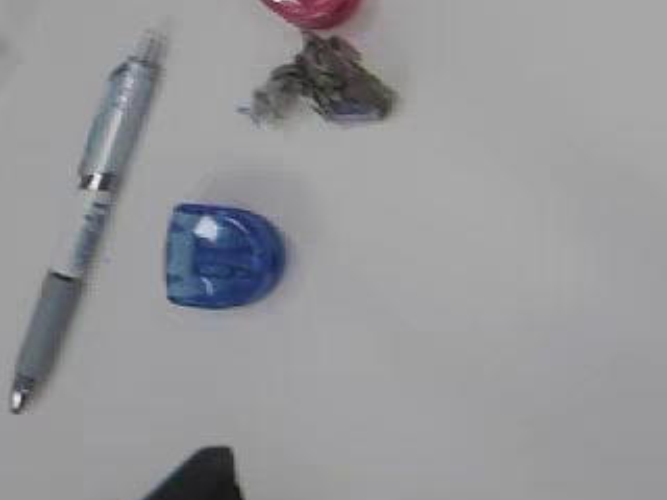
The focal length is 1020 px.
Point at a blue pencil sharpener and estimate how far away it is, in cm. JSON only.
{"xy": [221, 251], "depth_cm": 36.0}
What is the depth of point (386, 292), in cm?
36.8
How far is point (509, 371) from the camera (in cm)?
36.1
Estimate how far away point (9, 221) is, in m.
0.39
